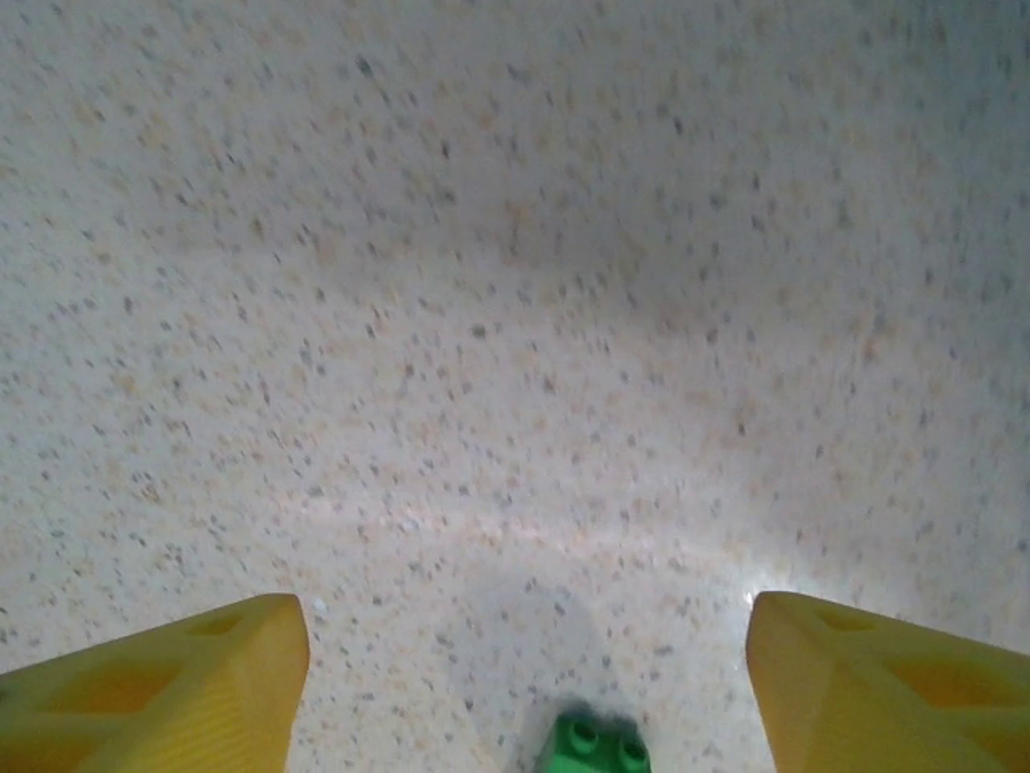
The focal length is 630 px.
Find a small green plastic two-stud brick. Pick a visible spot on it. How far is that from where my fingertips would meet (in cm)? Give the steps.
Where the fingertips would meet: pixel (526, 627), depth ≈ 9.3 cm
Small green plastic two-stud brick: pixel (585, 744), depth ≈ 18.7 cm
Ahead = object depth - fingertip depth = 18.7 - 9.3 = 9.4 cm
Right of the fingertips ≈ 1.9 cm
Down from the fingertips ≈ 7.0 cm
Total distance = √(ahead² + right² + down²) = √(9.4² + 1.9² + 7.0²) = 11.9 cm
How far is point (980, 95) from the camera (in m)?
0.150
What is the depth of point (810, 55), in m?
0.151
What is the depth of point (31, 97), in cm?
17.3
